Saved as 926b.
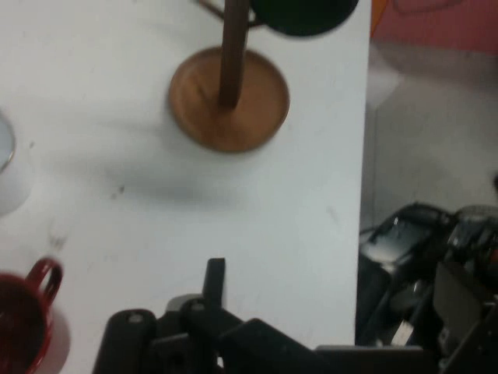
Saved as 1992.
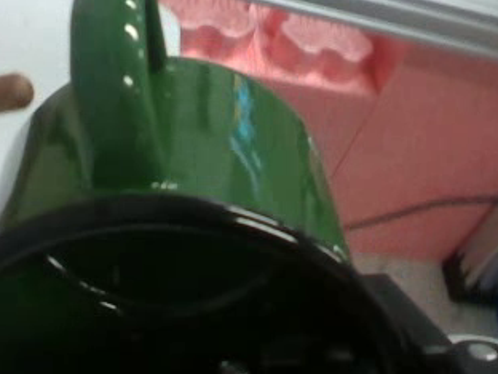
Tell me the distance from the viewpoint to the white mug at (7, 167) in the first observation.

18.1 inches.

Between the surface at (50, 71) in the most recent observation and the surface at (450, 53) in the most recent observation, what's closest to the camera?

The surface at (50, 71) in the most recent observation.

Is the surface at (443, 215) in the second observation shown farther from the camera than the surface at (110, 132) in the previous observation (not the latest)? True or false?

True.

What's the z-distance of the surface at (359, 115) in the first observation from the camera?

24.3 inches.

